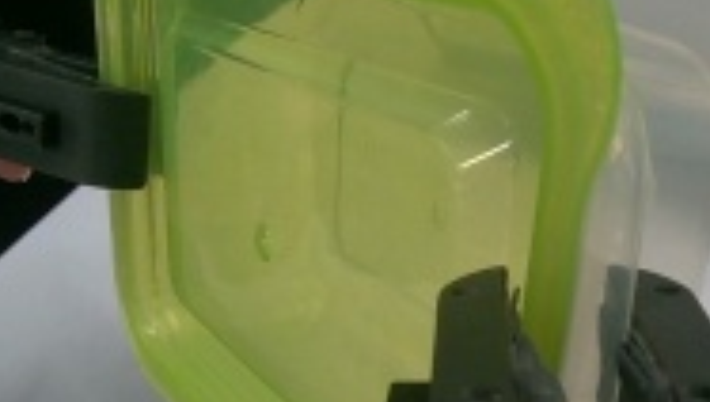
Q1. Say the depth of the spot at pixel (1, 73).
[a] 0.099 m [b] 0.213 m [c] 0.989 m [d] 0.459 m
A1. b

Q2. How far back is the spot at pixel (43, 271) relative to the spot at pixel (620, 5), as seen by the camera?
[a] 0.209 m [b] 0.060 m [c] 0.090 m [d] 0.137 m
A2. d

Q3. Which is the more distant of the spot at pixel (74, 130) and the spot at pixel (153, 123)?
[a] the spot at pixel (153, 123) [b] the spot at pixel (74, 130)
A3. a

